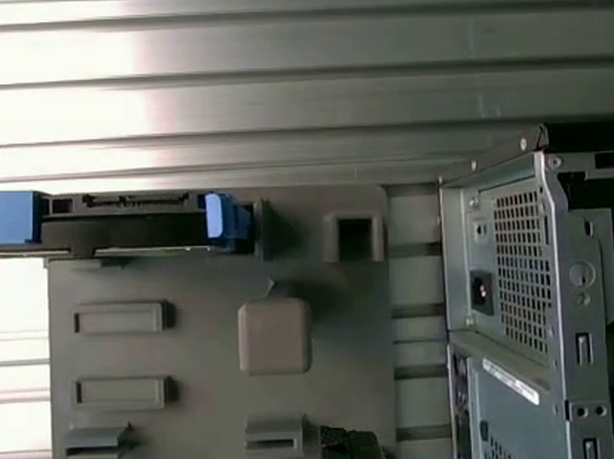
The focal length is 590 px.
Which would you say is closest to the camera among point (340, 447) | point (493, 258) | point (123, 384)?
point (340, 447)

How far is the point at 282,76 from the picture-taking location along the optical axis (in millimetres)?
386

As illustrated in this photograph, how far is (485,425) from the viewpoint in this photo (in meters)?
0.305

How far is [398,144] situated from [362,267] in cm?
8.4

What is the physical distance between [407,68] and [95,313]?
0.834ft

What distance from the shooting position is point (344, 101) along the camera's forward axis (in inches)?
15.18

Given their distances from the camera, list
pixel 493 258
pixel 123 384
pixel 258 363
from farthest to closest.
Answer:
pixel 123 384, pixel 493 258, pixel 258 363

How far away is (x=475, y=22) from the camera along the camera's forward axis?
0.387 meters

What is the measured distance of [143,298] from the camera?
1.222 feet

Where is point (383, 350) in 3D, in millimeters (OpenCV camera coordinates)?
(49, 77, 377)

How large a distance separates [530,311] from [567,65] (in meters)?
0.197

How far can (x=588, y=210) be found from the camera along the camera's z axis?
0.696 feet

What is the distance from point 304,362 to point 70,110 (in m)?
0.251

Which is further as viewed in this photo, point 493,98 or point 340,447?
point 493,98

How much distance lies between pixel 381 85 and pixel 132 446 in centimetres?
28.3

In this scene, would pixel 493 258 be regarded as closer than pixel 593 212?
No

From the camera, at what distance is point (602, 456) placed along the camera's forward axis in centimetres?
20.8

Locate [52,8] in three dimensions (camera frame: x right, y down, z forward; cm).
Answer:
(-16.8, -14.7, 38.5)

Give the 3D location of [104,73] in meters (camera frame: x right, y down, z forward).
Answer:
(-0.133, -0.103, 0.385)

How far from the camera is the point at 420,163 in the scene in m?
0.385

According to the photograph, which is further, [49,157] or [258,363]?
[49,157]

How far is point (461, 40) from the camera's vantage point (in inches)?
15.23

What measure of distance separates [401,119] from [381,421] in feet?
0.645
